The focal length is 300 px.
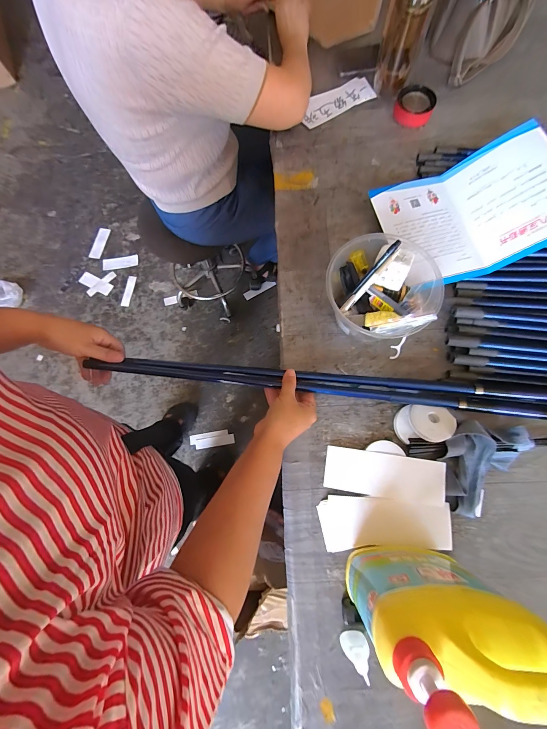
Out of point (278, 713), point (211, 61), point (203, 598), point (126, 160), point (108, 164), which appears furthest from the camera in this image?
point (108, 164)

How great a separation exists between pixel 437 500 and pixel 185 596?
13.97 inches

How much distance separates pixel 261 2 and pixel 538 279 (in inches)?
34.10

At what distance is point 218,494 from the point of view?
1.248ft

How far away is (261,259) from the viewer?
1325 millimetres

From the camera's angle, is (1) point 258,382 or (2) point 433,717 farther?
(1) point 258,382

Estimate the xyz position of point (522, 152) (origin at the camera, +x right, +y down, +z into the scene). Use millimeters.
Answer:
(403, -342, 489)

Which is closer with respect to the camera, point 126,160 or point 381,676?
point 381,676

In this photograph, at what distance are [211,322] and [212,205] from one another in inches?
26.37

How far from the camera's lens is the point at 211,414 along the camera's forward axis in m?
1.29

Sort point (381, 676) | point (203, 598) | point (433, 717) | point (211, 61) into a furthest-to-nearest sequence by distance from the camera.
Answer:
point (211, 61) → point (381, 676) → point (203, 598) → point (433, 717)

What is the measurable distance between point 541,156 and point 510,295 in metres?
0.21

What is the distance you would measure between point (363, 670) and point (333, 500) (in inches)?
7.13

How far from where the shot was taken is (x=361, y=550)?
40.4 centimetres

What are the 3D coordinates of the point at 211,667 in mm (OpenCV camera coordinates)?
(-51, 251, 251)

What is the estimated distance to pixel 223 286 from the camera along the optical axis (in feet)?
4.90

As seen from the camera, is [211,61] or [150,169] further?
[150,169]

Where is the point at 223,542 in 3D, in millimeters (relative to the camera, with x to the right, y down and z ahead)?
(-54, 193, 328)

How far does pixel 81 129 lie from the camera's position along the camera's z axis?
65.99 inches

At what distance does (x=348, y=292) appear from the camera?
19.29 inches

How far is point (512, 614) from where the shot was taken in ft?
0.85

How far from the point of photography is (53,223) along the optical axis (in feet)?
5.19

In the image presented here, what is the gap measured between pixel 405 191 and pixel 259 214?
1.427 feet
